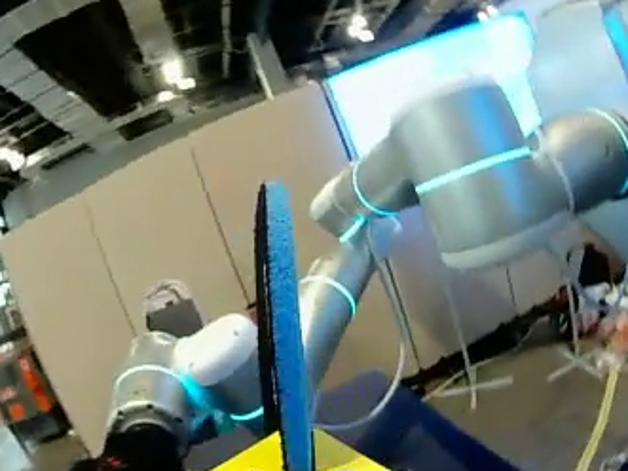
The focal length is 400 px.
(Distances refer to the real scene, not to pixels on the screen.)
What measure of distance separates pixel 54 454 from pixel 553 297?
4607 millimetres

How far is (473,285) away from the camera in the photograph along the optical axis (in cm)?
240.4

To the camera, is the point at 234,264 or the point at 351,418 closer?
the point at 351,418

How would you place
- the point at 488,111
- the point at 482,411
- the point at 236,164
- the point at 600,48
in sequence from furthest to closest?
the point at 236,164 > the point at 482,411 > the point at 600,48 > the point at 488,111

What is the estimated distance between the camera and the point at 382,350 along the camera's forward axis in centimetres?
225.8

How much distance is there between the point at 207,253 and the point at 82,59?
591.7 cm

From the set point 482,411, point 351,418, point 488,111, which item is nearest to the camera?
point 488,111

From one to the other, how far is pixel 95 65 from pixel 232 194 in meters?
6.033

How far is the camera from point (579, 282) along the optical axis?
2244mm

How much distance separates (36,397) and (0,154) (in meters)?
5.938

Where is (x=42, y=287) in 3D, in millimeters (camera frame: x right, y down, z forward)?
(-1799, 301, 2210)

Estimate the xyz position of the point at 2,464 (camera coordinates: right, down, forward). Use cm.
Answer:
(-342.2, 238.4, 284.4)

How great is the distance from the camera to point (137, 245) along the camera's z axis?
7.360ft

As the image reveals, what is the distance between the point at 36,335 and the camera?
86.97 inches

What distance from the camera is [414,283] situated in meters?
2.265

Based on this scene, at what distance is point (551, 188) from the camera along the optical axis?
32.8cm

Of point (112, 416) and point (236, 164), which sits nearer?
point (112, 416)

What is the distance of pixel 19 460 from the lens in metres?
2.881

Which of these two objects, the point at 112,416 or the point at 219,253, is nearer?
the point at 112,416

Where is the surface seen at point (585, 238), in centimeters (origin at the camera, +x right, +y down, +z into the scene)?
(190.0, -3.0, 235.5)

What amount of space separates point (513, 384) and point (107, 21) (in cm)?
700.5

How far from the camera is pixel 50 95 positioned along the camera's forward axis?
5809 mm

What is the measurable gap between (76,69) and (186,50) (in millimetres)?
2179
